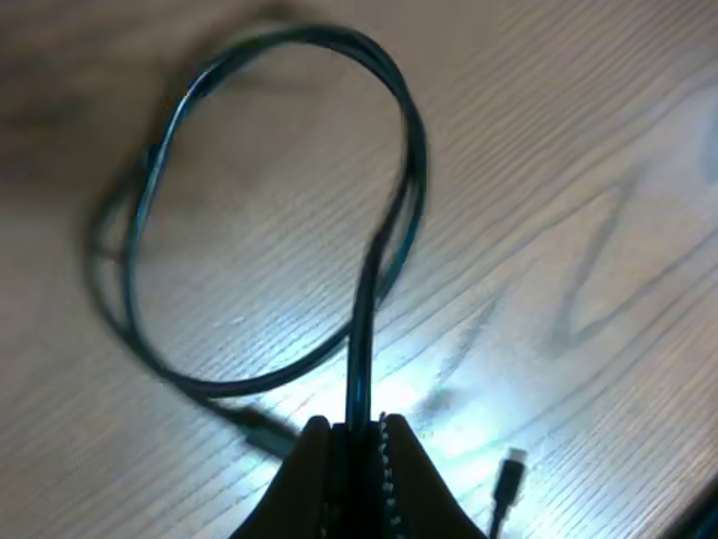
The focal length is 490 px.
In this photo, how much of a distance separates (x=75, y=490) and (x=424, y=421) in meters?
0.16

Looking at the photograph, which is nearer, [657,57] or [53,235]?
[53,235]

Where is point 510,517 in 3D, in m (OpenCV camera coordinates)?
(0.084, 0.137, 0.267)

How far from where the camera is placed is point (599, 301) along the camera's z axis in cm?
27.0

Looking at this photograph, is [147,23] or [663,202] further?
[663,202]

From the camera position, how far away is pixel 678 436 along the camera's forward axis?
0.30 metres

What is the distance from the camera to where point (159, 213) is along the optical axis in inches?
7.92

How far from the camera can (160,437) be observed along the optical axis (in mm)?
210

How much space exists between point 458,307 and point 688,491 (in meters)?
0.21

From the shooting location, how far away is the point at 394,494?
2.62 inches

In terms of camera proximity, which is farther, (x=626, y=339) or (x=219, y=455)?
(x=626, y=339)

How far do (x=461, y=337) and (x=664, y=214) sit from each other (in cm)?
14.3

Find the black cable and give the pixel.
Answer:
[377,255]

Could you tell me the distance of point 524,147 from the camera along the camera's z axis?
0.25 meters

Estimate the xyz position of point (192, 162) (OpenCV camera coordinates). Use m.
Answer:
(-0.070, -0.045, 0.203)

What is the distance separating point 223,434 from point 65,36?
175 mm

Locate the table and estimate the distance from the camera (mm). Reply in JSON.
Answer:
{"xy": [652, 225], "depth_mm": 275}

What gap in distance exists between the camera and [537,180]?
9.87 inches

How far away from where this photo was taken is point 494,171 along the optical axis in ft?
0.80
